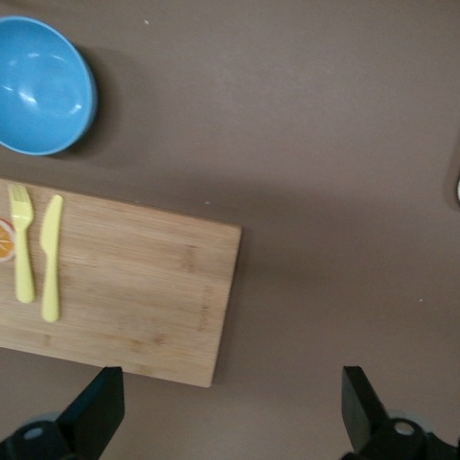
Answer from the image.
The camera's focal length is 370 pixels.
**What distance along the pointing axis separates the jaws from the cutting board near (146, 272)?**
About 31.3cm.

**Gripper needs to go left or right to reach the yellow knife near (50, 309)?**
Left.

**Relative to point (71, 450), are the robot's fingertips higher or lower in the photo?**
Higher.

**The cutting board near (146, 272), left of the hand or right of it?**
Left.

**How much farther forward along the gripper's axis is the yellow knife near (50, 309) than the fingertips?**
About 32.2cm.

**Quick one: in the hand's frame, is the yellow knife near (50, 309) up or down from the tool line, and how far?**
6.6cm down.

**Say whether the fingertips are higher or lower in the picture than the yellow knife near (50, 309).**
Lower.

